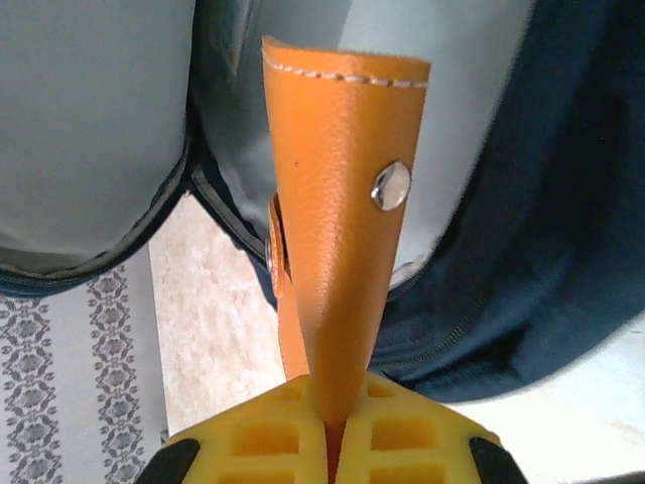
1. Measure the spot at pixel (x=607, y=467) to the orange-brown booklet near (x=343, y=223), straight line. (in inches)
7.6 inches.
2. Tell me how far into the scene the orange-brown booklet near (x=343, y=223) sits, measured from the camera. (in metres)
0.057 metres.
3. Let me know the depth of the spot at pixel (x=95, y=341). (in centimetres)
73.7 centimetres.
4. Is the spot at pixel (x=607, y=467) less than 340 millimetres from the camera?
Yes.
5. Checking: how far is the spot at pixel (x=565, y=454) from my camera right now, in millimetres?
183 millimetres.
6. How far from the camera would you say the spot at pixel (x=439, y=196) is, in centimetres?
17.7 centimetres.
